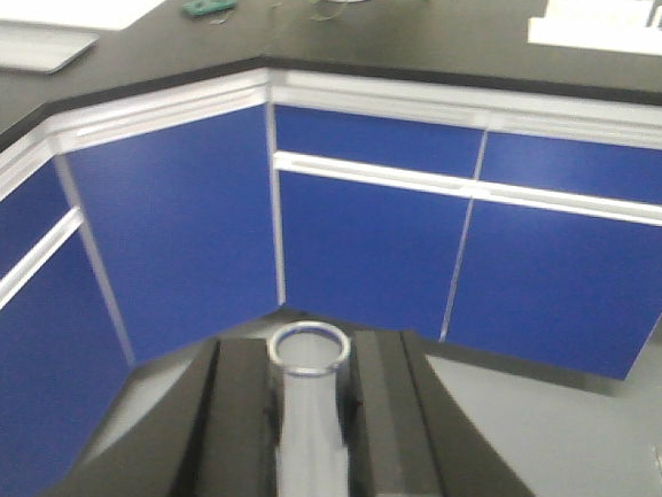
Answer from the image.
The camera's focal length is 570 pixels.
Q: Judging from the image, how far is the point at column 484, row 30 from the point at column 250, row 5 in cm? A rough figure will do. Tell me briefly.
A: Approximately 46 cm.
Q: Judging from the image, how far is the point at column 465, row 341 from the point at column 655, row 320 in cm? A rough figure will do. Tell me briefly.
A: Approximately 38 cm.
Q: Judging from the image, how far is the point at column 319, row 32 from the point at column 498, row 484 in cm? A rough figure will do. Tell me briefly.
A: Approximately 103 cm.
